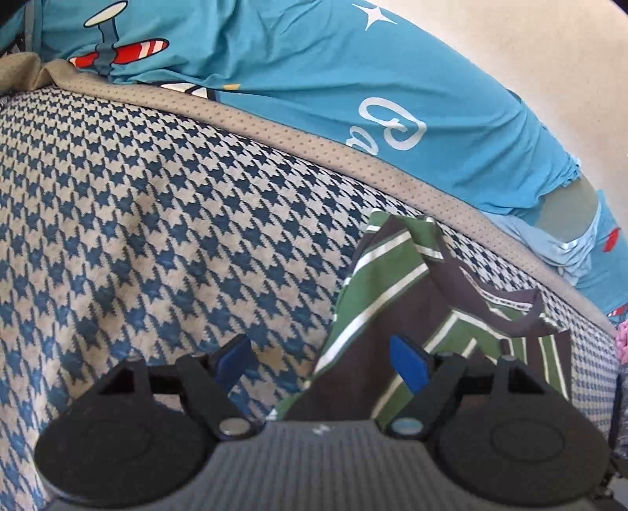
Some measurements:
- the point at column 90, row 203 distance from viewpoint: 0.163 meters
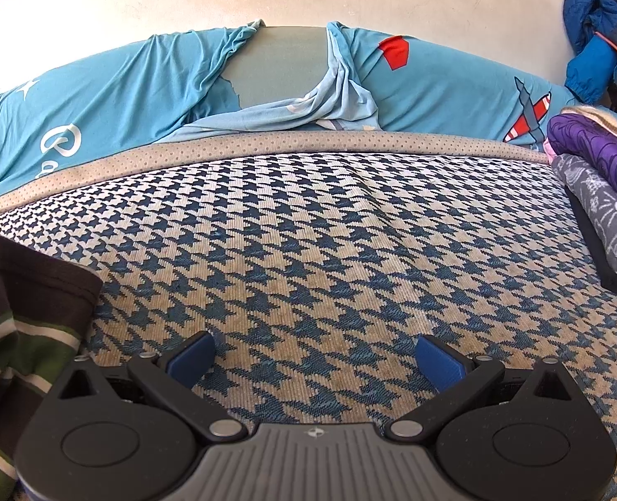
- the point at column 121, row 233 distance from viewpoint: 0.221 meters
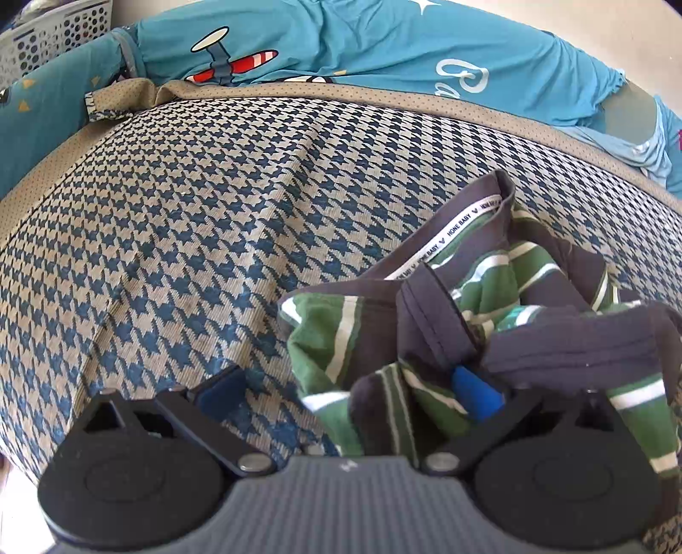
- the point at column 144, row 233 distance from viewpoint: 0.218 meters
